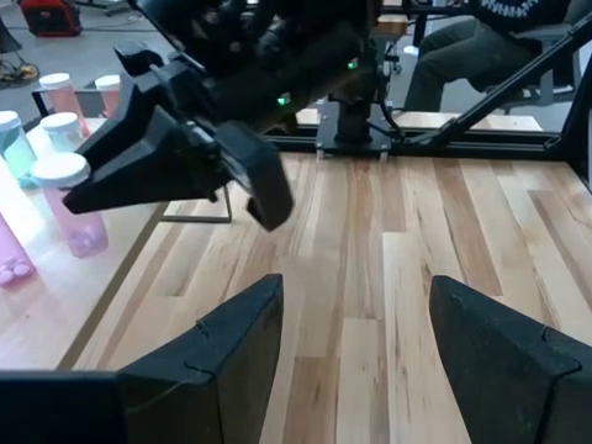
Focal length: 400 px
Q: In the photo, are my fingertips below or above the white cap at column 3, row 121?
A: Below.
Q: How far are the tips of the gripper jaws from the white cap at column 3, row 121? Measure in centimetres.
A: 36.9 cm.
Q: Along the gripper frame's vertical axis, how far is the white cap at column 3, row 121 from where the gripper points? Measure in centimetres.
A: 2.4 cm up.
